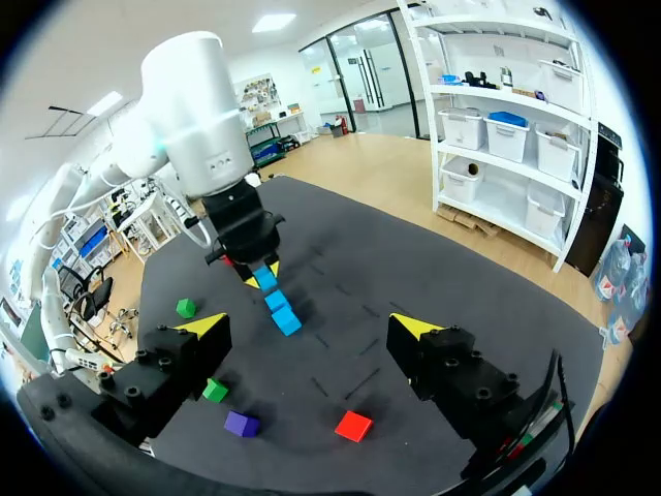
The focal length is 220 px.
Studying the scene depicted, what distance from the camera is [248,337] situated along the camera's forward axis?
0.329 metres

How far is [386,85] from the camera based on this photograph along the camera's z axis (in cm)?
292.9

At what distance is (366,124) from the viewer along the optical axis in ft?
12.640

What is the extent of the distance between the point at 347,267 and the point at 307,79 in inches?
192.92

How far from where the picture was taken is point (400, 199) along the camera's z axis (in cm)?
185.6

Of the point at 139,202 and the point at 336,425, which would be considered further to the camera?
the point at 139,202

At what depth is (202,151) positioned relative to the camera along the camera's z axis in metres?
0.186

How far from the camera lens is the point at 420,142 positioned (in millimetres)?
2892

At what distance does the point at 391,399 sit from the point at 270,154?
4231 millimetres

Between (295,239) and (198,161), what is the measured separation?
1.102 ft

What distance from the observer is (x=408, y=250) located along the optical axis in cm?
38.5

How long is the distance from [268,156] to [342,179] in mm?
2009

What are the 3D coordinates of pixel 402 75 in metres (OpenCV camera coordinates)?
(1.380, -2.639, 2.558)

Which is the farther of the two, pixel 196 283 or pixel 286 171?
pixel 286 171

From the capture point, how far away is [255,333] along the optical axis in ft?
1.095

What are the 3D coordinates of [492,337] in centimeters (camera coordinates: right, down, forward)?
(24.6, 13.6, 20.8)

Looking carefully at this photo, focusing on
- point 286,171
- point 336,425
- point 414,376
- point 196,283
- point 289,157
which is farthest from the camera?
point 289,157

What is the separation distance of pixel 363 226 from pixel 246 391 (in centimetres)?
39.3

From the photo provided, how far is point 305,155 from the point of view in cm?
363.6

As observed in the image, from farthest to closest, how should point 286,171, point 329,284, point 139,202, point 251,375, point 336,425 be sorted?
1. point 286,171
2. point 139,202
3. point 329,284
4. point 251,375
5. point 336,425

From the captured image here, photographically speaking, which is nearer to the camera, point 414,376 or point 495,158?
point 414,376

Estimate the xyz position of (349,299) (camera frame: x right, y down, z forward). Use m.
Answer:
(0.054, 0.095, 0.342)

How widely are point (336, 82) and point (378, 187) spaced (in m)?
2.939
